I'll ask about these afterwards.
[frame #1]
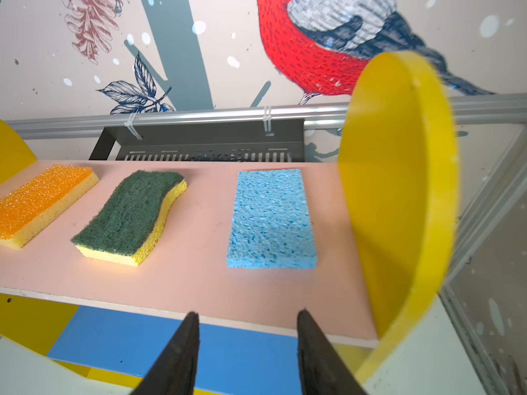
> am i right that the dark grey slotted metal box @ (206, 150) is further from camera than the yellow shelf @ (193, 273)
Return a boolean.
true
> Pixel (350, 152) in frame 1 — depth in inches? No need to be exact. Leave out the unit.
9
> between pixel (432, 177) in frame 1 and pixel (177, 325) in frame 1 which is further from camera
pixel (177, 325) in frame 1
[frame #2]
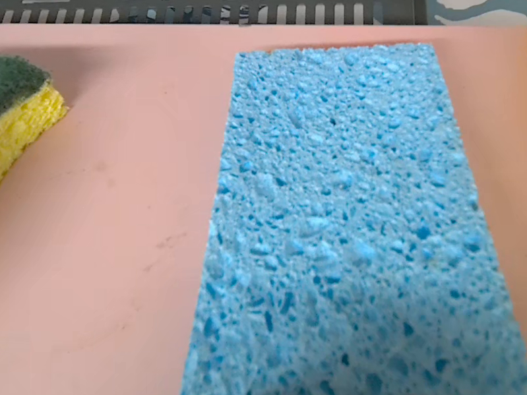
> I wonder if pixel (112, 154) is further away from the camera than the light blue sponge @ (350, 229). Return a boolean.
true
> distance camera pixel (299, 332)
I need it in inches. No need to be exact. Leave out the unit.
4
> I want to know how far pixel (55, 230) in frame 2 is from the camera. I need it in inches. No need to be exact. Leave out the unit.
6
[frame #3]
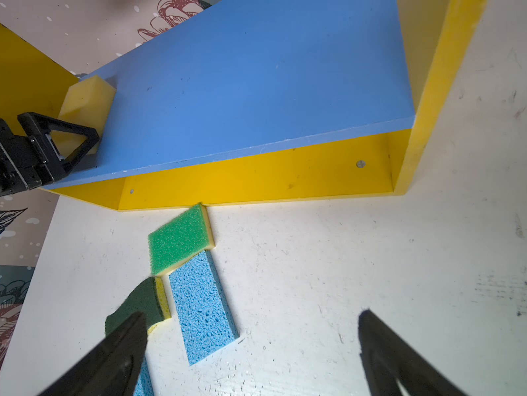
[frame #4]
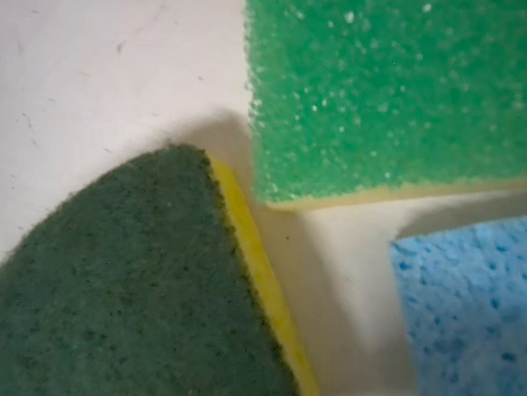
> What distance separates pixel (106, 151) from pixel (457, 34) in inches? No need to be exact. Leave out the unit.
4
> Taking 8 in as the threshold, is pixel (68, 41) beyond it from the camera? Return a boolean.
false
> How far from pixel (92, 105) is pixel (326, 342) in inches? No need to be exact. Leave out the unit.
4
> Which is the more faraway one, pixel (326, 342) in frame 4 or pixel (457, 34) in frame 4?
pixel (326, 342) in frame 4
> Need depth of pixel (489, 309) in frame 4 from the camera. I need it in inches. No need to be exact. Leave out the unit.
3
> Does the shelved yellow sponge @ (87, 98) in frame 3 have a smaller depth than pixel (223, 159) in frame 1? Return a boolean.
true
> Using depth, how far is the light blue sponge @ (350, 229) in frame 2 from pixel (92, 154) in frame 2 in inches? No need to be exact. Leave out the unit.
4
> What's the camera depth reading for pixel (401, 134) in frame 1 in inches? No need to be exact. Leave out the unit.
5
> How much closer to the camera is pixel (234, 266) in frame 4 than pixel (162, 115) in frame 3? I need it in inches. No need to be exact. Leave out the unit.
6
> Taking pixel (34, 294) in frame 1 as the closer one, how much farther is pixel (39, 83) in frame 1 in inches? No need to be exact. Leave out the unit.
10
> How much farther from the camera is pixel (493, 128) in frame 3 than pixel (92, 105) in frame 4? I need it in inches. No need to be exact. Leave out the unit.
5
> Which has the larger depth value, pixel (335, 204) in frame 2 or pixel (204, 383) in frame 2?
pixel (335, 204) in frame 2
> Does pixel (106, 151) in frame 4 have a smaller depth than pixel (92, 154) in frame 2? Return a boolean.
true
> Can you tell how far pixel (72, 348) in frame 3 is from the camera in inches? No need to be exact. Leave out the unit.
16
